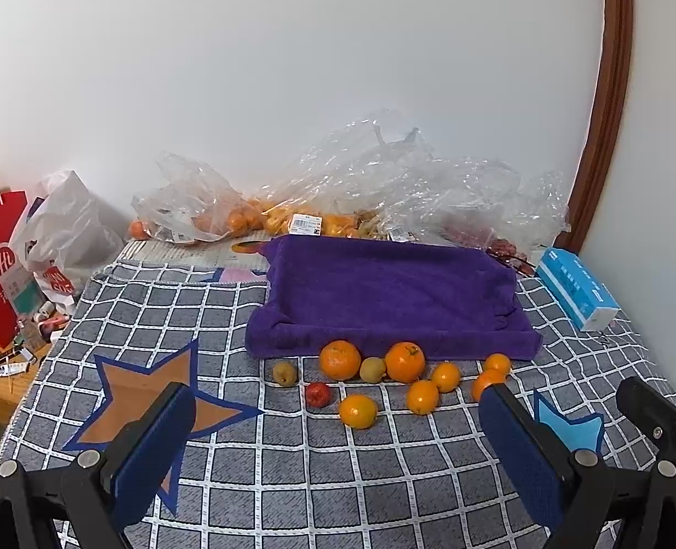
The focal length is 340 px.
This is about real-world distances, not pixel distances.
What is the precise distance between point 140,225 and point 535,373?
24.80 inches

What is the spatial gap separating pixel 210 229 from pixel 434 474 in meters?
0.441

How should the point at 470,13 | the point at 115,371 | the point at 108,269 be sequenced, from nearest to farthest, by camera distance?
1. the point at 115,371
2. the point at 108,269
3. the point at 470,13

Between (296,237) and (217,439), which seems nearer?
(217,439)

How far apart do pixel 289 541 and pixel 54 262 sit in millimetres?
596

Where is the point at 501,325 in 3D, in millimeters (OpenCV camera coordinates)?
(226, 68, 426)

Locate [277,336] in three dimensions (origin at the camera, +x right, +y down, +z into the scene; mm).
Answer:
(-62, 63, 338)

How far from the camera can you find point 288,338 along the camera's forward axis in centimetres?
34.1

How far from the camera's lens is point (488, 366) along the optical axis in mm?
345

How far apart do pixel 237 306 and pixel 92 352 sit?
193 mm

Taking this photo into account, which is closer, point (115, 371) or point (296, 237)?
point (115, 371)

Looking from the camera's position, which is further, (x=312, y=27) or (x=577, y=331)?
(x=312, y=27)

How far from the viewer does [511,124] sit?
0.585 meters

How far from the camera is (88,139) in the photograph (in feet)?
1.678

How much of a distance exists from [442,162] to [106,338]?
53.5 cm

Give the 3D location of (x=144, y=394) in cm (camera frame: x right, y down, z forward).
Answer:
(-19.0, 11.6, 27.9)

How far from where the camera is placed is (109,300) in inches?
14.89

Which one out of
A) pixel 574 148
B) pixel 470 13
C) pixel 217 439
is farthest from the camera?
pixel 574 148

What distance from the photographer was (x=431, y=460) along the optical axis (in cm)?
26.2

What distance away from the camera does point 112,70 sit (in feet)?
1.470

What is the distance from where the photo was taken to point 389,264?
0.523 meters

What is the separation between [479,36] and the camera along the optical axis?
0.483 metres

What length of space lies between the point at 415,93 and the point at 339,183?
0.745 ft
